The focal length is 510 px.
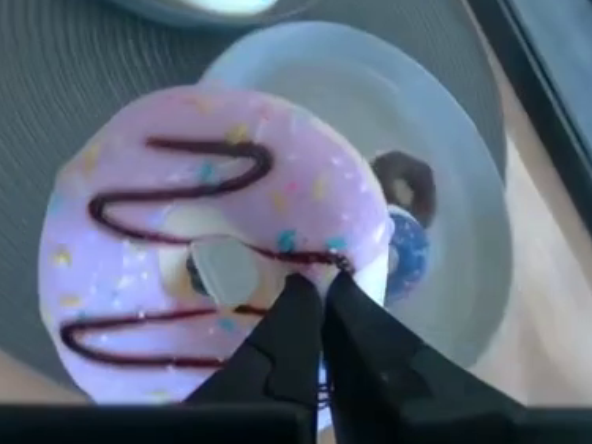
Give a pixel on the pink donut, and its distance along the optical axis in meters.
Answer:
(212, 248), 0.117 meters

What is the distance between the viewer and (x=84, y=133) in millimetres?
216

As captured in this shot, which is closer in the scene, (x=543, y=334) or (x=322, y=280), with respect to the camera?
(x=322, y=280)

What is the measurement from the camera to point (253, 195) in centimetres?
11.1

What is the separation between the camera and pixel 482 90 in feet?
1.192

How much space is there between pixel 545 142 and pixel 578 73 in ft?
7.641

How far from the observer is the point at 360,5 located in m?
0.326

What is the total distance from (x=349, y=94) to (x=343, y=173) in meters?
0.197

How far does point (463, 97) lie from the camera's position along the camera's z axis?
352 millimetres

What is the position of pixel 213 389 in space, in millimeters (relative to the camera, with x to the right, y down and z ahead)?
(-10, 20, 62)

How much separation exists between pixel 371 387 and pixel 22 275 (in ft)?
0.539

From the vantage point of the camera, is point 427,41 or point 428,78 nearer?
point 428,78

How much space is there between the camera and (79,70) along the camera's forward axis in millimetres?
222

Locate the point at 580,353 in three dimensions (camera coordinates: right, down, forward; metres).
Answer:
(0.183, 0.084, 0.336)

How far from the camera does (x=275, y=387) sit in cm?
6.2

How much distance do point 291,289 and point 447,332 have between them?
198 millimetres

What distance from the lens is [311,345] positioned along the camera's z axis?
74mm

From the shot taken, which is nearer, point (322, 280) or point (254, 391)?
point (254, 391)
